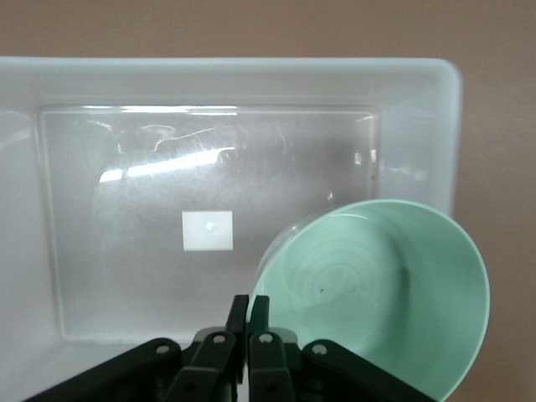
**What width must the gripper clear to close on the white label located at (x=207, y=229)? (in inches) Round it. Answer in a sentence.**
The width of the white label located at (x=207, y=229) is 2 in.

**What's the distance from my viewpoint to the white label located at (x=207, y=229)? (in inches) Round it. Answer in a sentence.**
The white label located at (x=207, y=229) is at a depth of 12 in.

